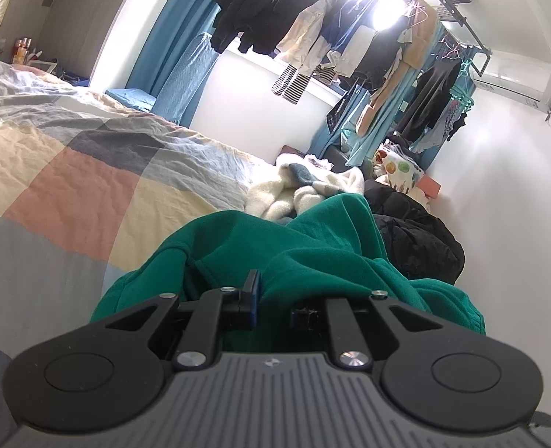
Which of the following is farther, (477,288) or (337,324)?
(477,288)

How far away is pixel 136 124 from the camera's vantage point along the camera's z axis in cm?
65.2

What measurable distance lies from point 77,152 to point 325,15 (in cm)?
162.4

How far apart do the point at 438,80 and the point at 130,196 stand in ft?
6.29

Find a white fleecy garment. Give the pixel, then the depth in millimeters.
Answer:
(310, 191), 577 millimeters

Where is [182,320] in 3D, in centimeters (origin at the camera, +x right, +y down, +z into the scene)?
(-3.1, 3.3, 8.6)

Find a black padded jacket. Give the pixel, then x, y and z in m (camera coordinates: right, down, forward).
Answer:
[417, 232], at (0.393, 0.026, 0.694)

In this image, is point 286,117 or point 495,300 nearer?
point 495,300

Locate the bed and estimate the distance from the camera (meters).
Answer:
[75, 187], 0.372 meters

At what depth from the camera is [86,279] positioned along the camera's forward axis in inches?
10.74

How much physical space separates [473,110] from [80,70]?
9.451 ft

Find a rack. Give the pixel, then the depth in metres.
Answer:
[454, 14], 1.229 metres

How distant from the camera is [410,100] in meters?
1.70

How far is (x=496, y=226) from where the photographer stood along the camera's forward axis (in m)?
1.40

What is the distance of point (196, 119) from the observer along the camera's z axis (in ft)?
7.00

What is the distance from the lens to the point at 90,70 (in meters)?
1.02

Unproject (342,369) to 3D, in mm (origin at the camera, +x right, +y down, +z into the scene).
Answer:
(16, 35, 58)

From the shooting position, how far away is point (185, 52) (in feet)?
4.00

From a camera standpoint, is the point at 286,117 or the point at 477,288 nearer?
the point at 477,288

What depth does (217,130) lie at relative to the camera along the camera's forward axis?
2244mm

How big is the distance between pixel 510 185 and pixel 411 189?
76.6 centimetres
